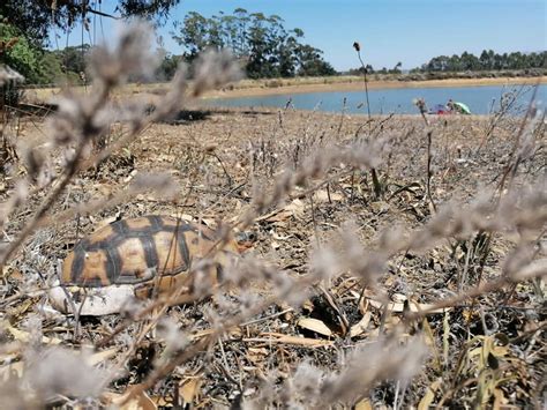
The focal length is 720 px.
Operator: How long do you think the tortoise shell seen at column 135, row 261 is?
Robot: Approximately 183 millimetres.
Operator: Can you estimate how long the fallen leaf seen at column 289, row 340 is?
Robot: It's 74 millimetres long.
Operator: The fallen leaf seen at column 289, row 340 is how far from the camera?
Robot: The depth is 586 millimetres.
